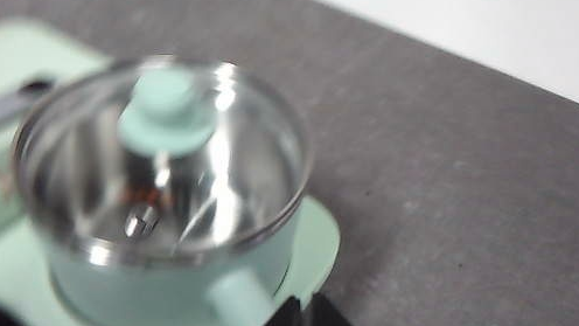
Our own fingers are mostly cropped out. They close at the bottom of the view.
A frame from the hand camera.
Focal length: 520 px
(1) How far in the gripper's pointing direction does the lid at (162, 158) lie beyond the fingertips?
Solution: 17.0 centimeters
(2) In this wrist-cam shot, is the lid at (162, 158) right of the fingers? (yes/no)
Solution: no
